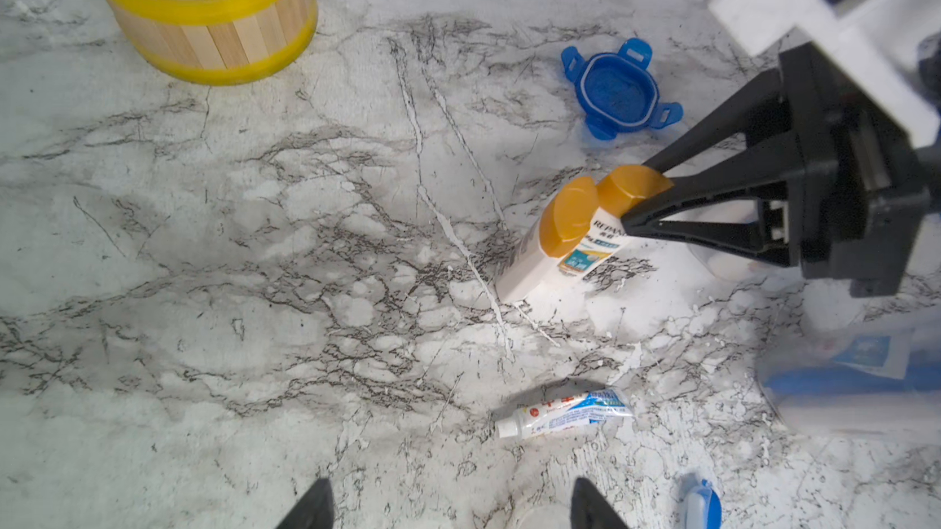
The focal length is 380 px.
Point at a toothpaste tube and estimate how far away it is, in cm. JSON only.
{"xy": [584, 409], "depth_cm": 26.8}
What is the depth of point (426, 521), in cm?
24.6
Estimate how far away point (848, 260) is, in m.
0.16
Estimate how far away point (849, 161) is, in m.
0.14
